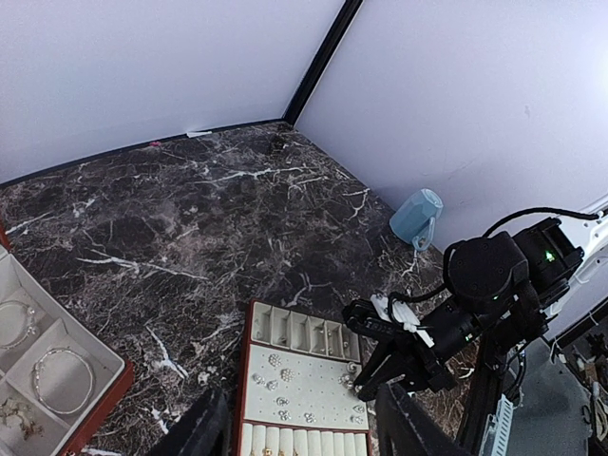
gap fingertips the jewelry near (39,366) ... 29 centimeters.
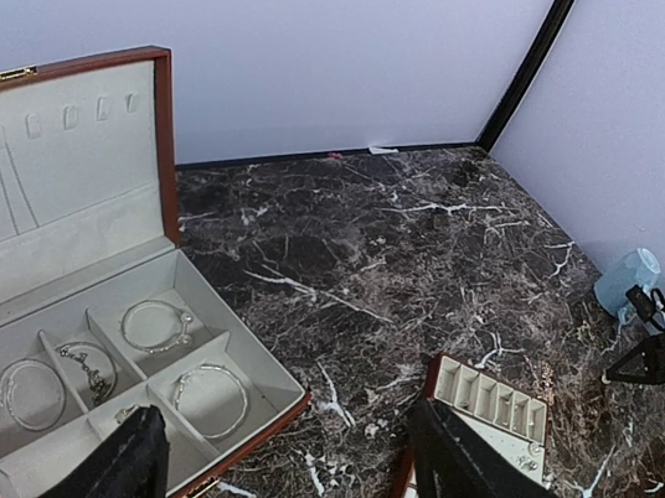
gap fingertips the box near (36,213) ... 26 centimeters.
